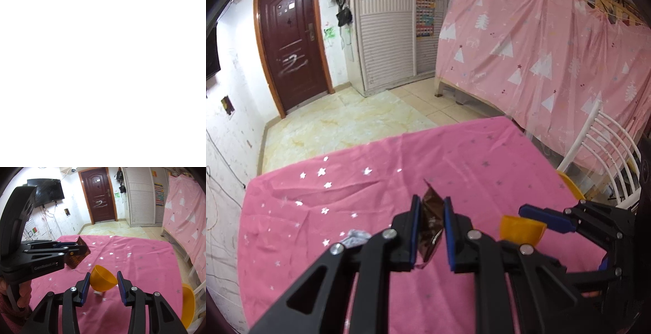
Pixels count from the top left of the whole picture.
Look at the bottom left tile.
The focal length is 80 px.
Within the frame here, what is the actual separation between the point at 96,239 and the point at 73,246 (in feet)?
0.66

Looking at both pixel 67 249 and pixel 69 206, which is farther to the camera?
pixel 69 206

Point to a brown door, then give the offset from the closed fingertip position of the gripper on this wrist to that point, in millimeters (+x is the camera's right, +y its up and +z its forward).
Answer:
(99, 196), offset (-109, 1861, 1863)

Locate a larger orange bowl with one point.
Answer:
(187,305)

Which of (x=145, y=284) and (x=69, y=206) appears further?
(x=69, y=206)

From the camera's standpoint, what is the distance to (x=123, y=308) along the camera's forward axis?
0.398 feet

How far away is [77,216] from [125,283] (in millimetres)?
2557

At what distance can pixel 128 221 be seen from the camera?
6.860ft

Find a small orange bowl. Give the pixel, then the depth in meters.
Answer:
(103,280), 0.097 meters

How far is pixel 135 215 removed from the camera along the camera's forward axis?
70.07 inches

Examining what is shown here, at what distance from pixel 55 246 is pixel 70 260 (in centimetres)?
4.3

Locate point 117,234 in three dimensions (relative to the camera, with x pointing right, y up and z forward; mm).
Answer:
(338, 488, 1834)

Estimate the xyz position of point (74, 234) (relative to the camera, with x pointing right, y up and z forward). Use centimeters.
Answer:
(-76.0, 53.9, 195.0)

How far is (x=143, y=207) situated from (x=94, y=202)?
58.90 inches

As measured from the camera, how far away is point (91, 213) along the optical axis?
235.3 cm

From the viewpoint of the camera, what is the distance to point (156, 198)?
4.366 feet

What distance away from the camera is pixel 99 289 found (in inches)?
4.08

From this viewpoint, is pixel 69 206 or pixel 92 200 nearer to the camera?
pixel 69 206

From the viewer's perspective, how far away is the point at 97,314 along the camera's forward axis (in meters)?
0.12

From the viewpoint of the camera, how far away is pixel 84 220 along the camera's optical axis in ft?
8.32

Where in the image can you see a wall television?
(49, 191)
